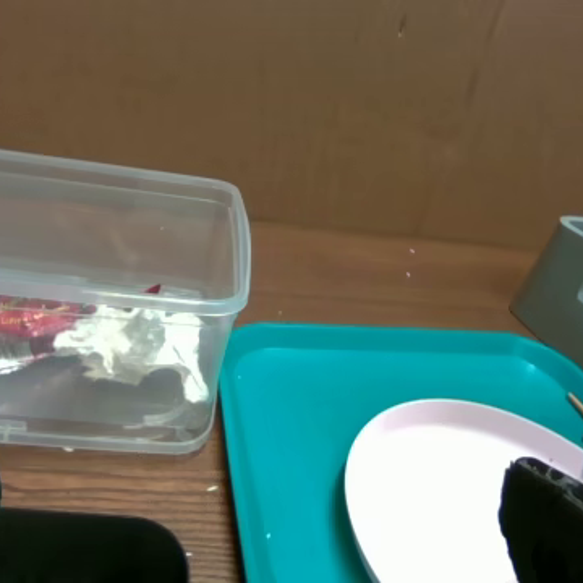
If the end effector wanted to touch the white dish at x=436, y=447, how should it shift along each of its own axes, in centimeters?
11.6 right, then 16.1 down, then 18.4 forward
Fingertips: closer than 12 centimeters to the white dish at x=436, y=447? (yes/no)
No
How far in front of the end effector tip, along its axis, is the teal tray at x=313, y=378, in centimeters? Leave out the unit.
24.7
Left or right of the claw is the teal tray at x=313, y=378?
right
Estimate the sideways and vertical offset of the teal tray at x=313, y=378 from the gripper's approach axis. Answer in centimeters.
4.4 right, then 15.2 down
